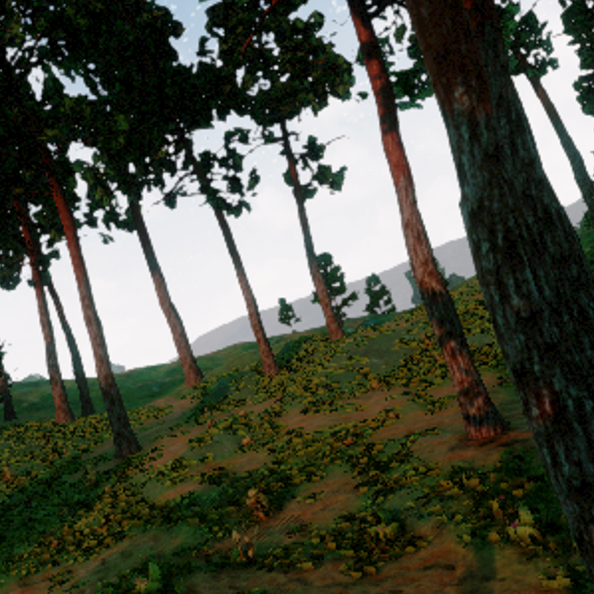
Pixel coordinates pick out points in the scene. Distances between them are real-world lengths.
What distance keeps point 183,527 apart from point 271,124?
80.8ft

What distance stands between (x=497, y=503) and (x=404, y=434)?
6906 millimetres

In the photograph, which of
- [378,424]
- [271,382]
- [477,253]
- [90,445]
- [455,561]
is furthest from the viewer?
[271,382]

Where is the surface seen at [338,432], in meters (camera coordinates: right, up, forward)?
(1.07, -4.13, 20.37)

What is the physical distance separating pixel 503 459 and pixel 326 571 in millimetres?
4224

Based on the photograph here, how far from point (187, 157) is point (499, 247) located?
3078cm

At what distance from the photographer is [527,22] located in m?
44.1

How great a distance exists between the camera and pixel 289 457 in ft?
64.9

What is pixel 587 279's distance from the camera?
1182cm

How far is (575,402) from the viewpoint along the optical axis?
579 centimetres

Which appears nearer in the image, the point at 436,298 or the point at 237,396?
the point at 436,298

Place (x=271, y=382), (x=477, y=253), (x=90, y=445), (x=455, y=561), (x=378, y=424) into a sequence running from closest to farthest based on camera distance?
(x=477, y=253) → (x=455, y=561) → (x=378, y=424) → (x=90, y=445) → (x=271, y=382)

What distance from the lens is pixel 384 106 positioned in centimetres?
1618

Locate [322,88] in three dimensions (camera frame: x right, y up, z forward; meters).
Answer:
(1.03, 10.69, 33.13)

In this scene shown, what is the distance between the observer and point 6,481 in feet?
84.2

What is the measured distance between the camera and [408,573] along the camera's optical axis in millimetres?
11458

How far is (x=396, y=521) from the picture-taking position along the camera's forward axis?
44.4 ft

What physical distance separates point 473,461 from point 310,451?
257 inches

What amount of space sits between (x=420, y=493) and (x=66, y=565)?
9663mm

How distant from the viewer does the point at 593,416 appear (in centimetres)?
577

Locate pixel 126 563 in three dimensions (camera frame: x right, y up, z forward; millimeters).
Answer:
(-4060, -6226, 14536)

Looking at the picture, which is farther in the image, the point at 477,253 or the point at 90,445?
the point at 90,445

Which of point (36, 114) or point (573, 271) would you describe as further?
point (36, 114)
